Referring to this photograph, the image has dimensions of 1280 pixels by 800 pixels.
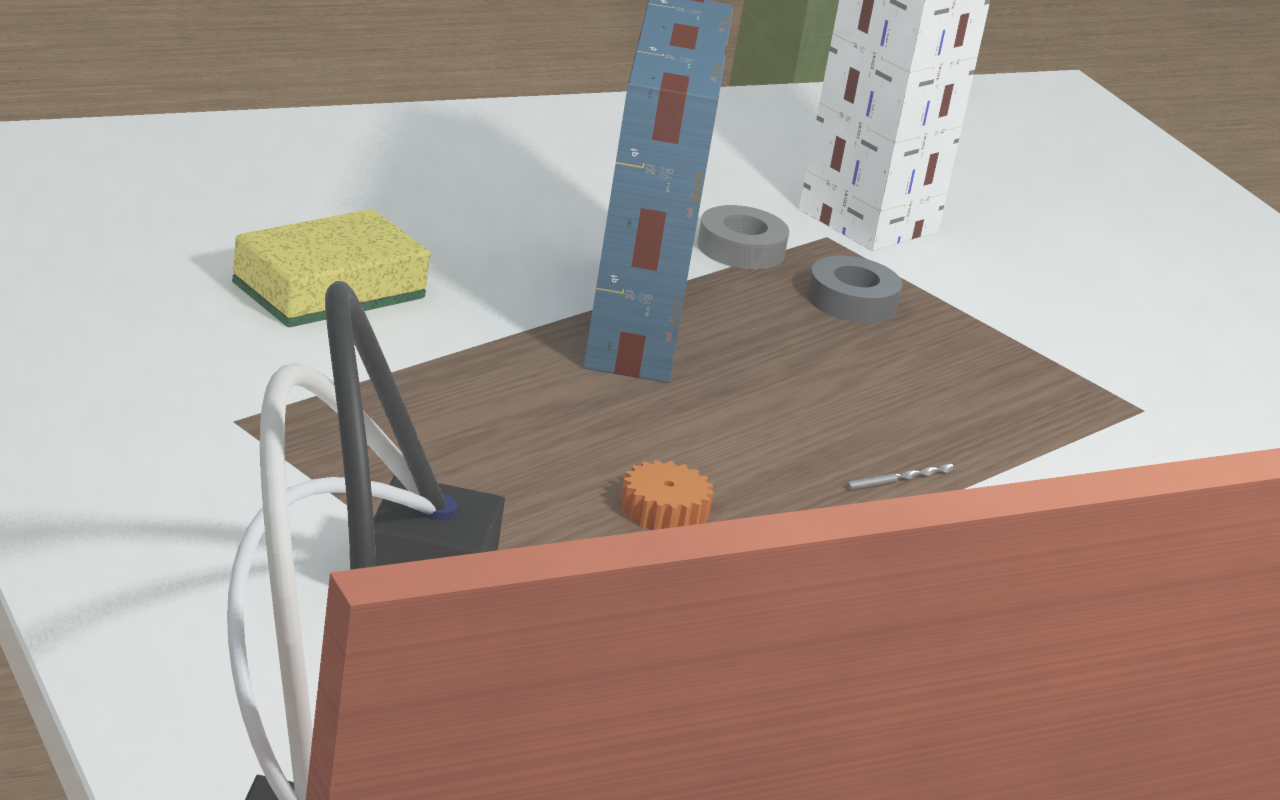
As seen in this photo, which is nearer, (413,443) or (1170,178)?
(413,443)

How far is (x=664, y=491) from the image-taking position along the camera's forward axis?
1.51 metres

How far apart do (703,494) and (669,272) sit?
6.88 inches

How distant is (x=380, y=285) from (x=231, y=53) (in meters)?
2.07

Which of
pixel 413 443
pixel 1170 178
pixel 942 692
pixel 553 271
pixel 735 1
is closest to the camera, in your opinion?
pixel 942 692

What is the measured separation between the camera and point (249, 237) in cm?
168.0

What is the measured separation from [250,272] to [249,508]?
25.5cm

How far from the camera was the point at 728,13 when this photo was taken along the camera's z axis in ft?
5.58

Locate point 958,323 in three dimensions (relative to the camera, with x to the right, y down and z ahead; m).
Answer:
(0.217, -0.052, 1.801)

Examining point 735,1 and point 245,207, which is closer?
point 245,207

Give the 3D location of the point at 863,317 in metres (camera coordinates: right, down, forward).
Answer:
(0.151, -0.056, 1.779)

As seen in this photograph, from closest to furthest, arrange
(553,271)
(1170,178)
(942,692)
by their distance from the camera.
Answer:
(942,692)
(553,271)
(1170,178)

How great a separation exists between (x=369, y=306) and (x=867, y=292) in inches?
13.34

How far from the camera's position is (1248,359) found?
182.0 cm

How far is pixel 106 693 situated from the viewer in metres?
1.30

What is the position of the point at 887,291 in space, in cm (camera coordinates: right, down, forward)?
(16.7, -7.3, 178.4)

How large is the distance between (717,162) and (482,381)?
418 millimetres

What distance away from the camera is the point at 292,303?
1.65 metres

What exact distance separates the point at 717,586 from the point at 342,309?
0.30m

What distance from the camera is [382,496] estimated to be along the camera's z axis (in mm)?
1348

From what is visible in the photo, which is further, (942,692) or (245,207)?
(245,207)

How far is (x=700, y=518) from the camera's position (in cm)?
151.8

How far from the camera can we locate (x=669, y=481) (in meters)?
1.52
